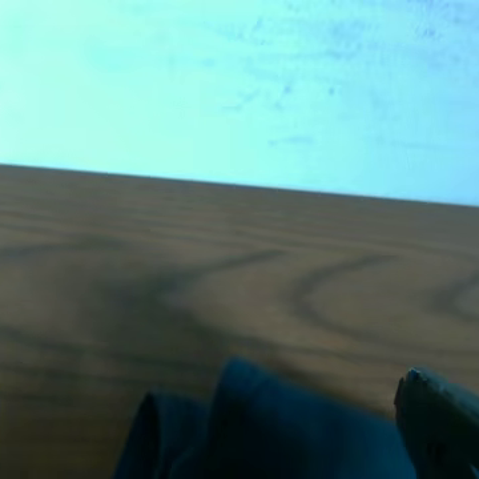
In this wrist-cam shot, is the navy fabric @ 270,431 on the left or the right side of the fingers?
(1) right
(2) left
1
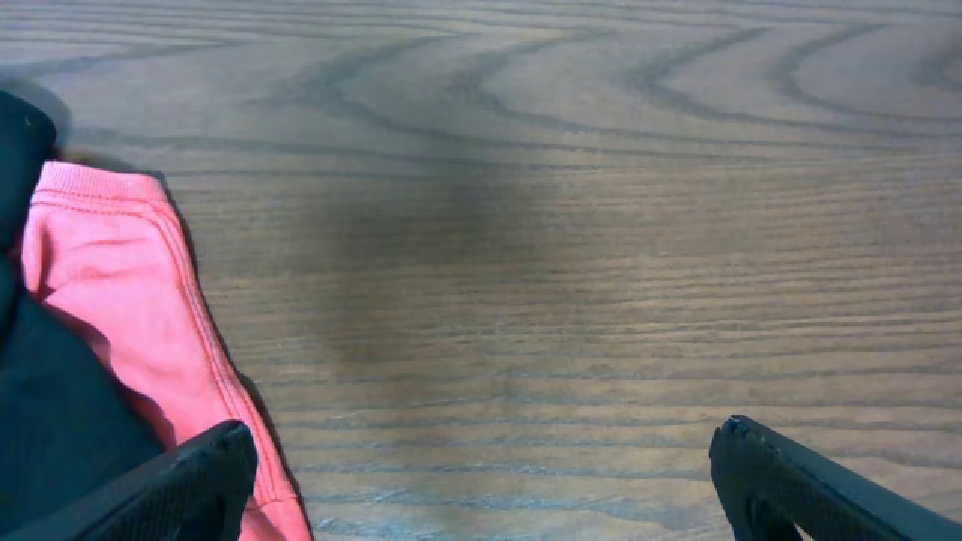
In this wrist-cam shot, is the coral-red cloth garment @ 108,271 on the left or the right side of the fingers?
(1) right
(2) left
2
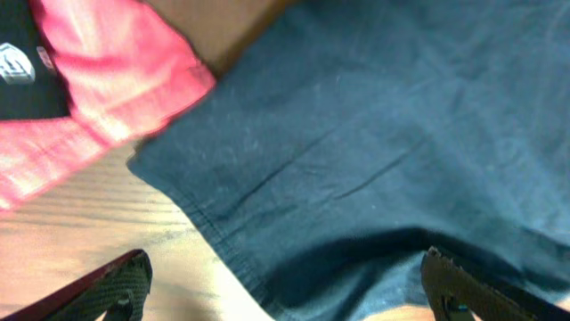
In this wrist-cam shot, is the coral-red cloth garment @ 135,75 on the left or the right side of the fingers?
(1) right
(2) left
2
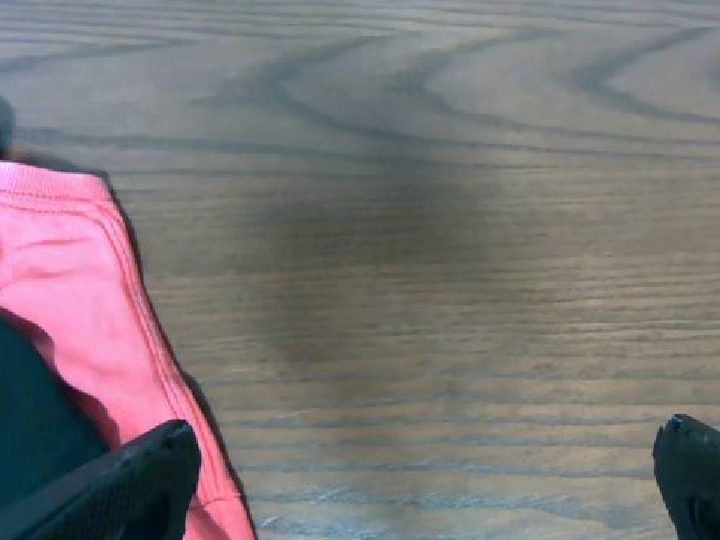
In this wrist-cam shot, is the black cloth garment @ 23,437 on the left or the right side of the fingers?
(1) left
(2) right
1
